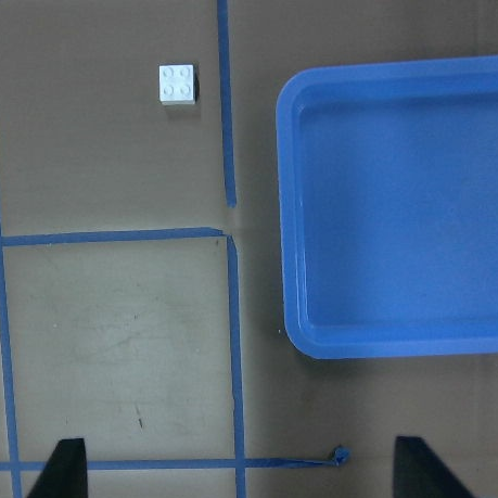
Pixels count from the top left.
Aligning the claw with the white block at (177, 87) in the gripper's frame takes 0.040 m to the left and 0.188 m up.
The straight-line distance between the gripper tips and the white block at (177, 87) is 0.397 m.
